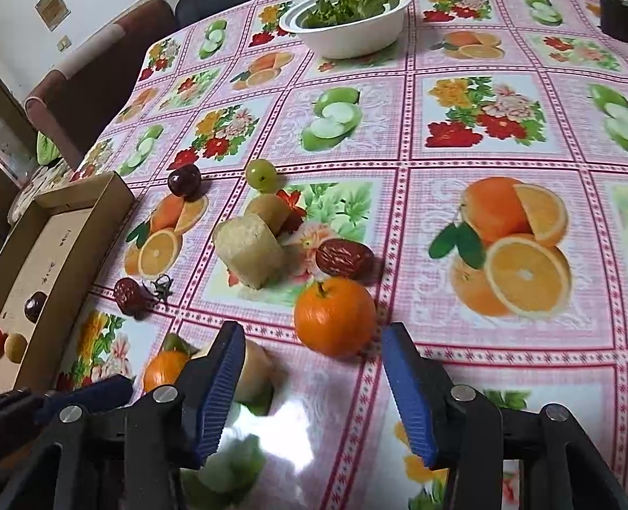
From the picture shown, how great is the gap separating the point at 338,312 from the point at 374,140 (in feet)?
0.477

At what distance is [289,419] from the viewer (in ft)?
0.466

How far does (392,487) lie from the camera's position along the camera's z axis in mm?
110

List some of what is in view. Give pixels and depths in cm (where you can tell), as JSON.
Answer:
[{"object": "black cup", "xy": [620, 12]}, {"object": "dark plum", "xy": [186, 182], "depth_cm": 25.3}, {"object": "pale peeled chunk", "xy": [251, 249], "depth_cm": 17.2}]

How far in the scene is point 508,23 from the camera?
279 millimetres

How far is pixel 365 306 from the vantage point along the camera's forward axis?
13.8cm

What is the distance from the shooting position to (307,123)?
0.876ft

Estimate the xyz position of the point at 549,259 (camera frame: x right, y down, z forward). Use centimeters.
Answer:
(11.9, 0.3, 14.1)

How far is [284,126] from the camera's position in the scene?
10.88 inches

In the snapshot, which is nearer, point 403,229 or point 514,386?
point 514,386

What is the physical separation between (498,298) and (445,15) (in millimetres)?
370

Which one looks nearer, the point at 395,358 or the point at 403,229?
the point at 395,358

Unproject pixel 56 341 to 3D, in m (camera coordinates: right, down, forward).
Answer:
(-0.203, 0.071, 0.202)

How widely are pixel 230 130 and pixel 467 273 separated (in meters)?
0.250

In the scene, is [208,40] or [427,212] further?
[208,40]

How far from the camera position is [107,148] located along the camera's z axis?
409 mm

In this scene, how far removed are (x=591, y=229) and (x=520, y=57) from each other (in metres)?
0.204

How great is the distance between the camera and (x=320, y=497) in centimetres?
11.6
